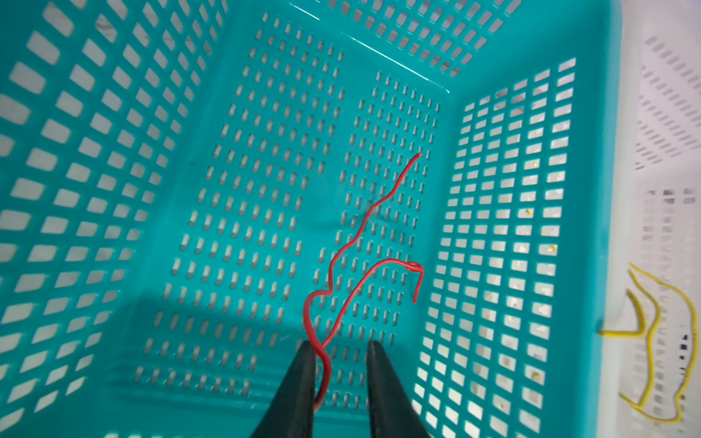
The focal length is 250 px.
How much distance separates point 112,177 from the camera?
4.54 inches

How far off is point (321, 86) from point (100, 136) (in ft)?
0.47

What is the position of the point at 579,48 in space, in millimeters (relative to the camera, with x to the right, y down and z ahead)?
(148, -98, 155)

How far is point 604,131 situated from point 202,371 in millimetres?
269

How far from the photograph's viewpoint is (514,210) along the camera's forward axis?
0.530 feet

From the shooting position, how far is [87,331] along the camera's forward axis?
12.2 cm

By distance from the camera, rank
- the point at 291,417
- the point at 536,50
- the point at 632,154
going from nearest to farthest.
1. the point at 291,417
2. the point at 632,154
3. the point at 536,50

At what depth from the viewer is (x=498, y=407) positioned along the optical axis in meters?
0.14

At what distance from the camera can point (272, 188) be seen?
0.582 feet

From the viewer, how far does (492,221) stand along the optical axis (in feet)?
0.56

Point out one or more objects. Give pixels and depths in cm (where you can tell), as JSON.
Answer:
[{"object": "red cable", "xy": [402, 177]}, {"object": "teal basket", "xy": [95, 151], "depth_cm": 10.4}]

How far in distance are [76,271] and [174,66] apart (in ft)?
0.35

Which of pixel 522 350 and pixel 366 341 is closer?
pixel 522 350

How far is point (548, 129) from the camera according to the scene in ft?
0.52

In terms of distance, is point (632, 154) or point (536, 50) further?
point (536, 50)

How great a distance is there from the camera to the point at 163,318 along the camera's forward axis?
0.15 meters

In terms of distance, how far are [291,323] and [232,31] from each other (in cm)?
19.7

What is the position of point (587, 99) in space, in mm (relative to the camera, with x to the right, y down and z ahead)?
(143, -63, 145)
